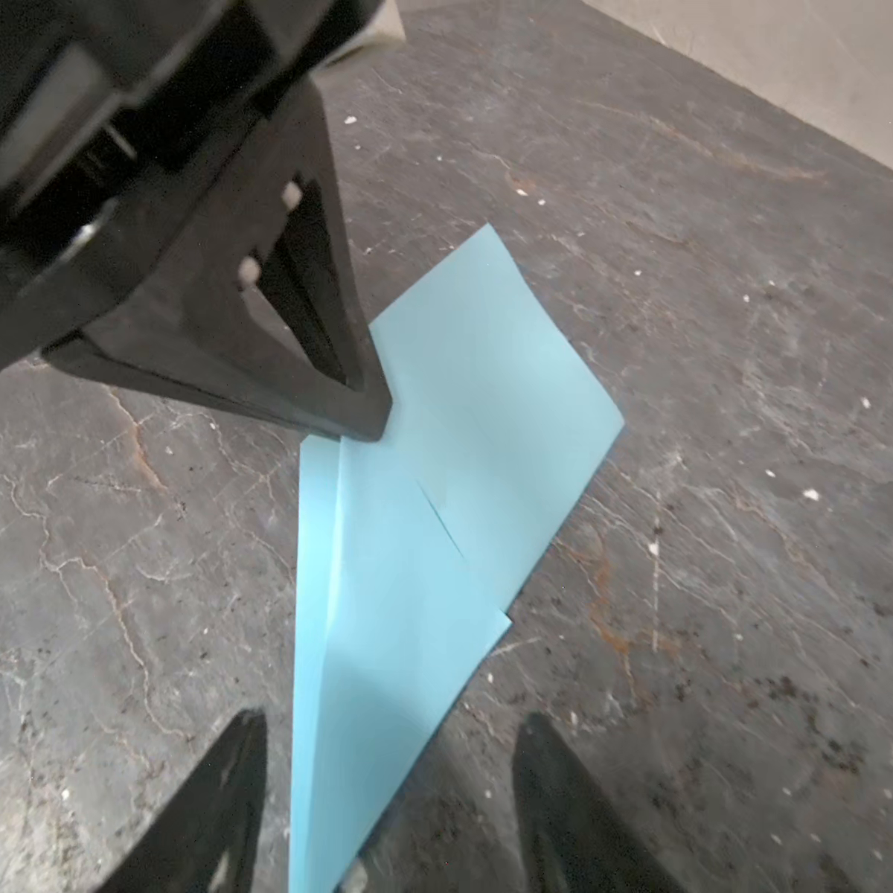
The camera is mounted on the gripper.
Would the gripper have to move left or right to meet the paper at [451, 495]?
Answer: right
how far forward along the approach axis is the paper relative to the finger tips
In inches, please. No need to be exact.
Answer: ~3 in
